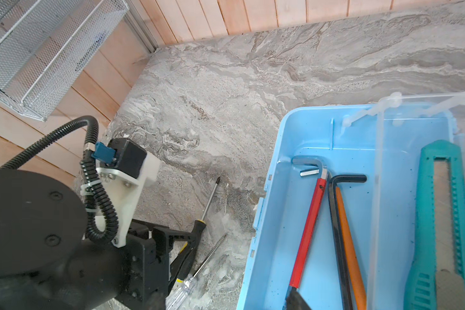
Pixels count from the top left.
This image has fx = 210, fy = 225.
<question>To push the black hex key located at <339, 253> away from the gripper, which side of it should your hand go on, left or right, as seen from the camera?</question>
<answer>Left.</answer>
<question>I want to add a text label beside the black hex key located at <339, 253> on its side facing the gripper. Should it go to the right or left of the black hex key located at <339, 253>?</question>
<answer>Left.</answer>
